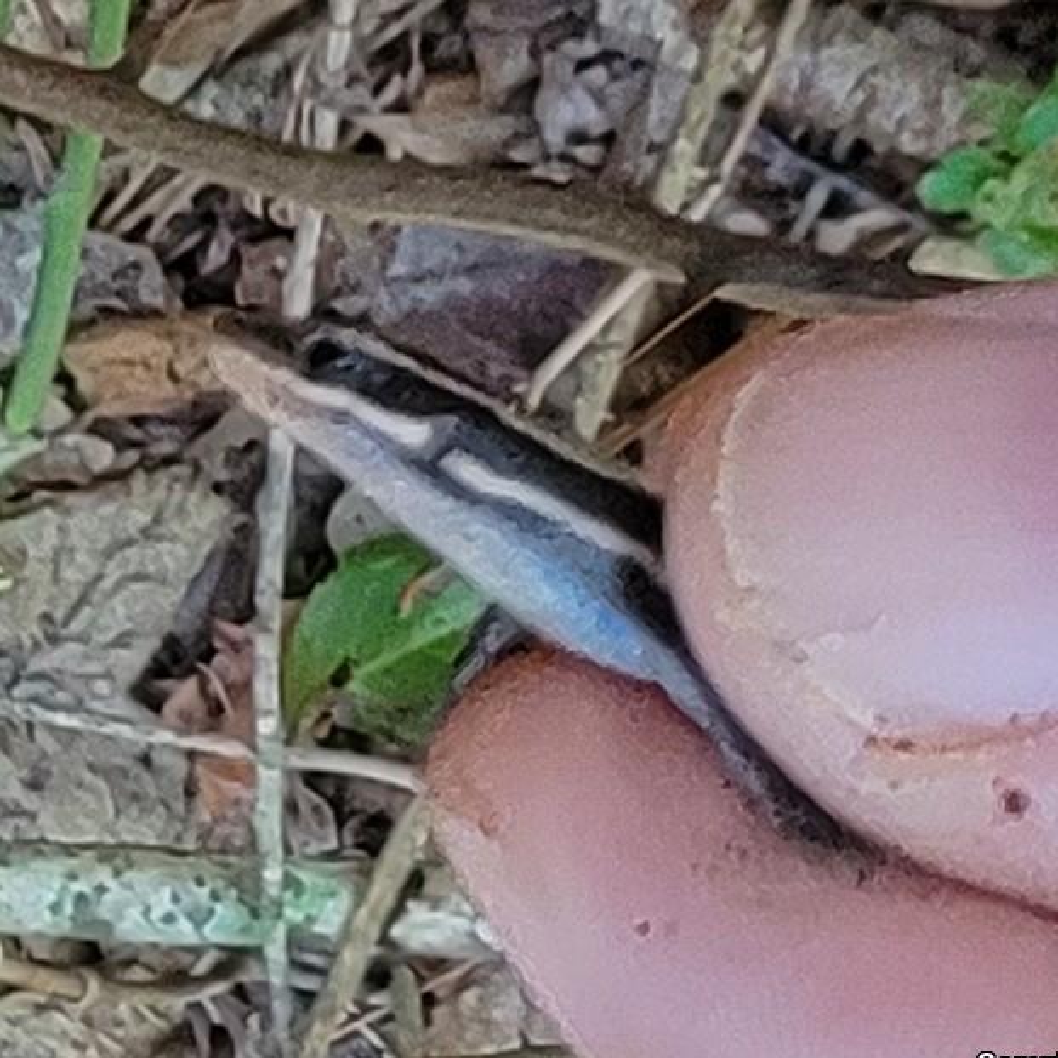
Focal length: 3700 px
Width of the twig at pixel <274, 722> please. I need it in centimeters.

0.1 centimeters

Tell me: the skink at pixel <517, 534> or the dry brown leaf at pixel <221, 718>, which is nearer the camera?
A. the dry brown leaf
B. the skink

B. the skink

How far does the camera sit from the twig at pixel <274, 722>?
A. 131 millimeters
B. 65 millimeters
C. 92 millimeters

A. 131 millimeters

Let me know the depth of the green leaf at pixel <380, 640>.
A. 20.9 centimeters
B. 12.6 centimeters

B. 12.6 centimeters

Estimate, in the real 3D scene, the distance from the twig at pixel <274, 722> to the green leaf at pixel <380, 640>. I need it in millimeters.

7 millimeters

